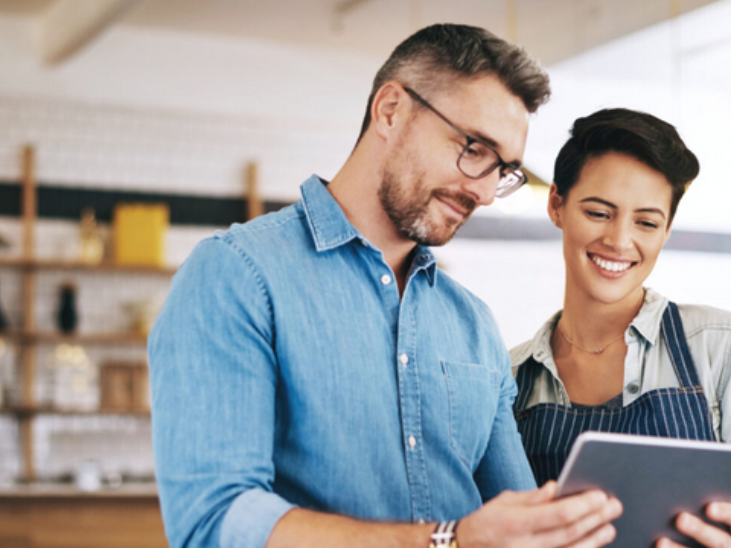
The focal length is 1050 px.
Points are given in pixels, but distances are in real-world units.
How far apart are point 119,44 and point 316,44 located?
145cm

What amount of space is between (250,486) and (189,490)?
0.08 meters

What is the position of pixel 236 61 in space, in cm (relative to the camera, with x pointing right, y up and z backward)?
(-97, 160, -805)

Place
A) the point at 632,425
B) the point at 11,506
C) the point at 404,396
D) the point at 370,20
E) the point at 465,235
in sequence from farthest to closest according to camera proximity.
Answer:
the point at 465,235 → the point at 370,20 → the point at 11,506 → the point at 632,425 → the point at 404,396

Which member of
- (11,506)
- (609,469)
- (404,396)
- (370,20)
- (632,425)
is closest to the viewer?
(609,469)

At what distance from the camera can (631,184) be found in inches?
82.8

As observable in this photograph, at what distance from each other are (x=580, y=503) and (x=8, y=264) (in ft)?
22.2

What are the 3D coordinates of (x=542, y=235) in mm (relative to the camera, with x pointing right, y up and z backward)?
(1507, 329, -8944)

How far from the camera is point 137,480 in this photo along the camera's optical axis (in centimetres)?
767

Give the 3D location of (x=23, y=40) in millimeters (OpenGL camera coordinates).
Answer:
(-2415, 1648, -7586)

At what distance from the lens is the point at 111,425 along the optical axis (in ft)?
25.4

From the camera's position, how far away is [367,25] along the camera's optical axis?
7.54m

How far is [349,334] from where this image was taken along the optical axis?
155 cm

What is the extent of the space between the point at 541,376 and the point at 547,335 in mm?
96

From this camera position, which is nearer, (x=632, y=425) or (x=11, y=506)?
(x=632, y=425)

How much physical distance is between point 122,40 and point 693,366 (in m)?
6.49

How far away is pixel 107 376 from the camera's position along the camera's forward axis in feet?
25.0

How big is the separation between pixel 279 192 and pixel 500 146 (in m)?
6.71

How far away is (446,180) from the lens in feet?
5.42

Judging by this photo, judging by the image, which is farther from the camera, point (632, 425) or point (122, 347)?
point (122, 347)

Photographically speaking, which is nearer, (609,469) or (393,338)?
(609,469)

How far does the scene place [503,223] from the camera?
877 cm

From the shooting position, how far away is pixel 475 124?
1.67 m
